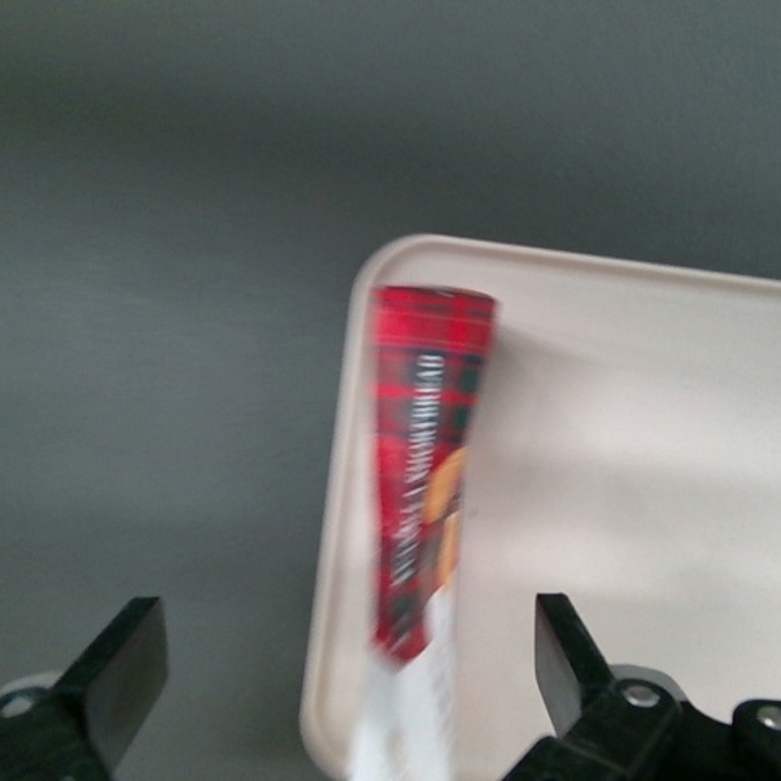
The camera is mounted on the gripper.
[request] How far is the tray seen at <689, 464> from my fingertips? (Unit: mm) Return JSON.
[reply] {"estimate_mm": 217}
